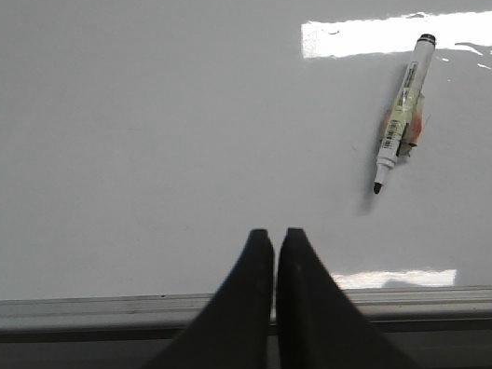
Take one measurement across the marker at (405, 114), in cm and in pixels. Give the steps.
Actual size ≈ 12.9 cm
Opposite edges: (382, 186), (432, 35)
Size in pixels = √((432 - 382)² + (186 - 35)²) = 159 px
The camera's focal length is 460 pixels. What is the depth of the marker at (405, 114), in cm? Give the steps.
Distance = focal length × actual size / size in pixels = 460 × 12.9 / 159 = 37.3 cm
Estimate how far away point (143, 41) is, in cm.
38.9
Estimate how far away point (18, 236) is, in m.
0.329
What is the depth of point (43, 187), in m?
0.342
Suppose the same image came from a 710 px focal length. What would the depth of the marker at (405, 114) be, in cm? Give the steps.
Distance = focal length × actual size / size in pixels = 710 × 12.9 / 159 = 57.6 cm
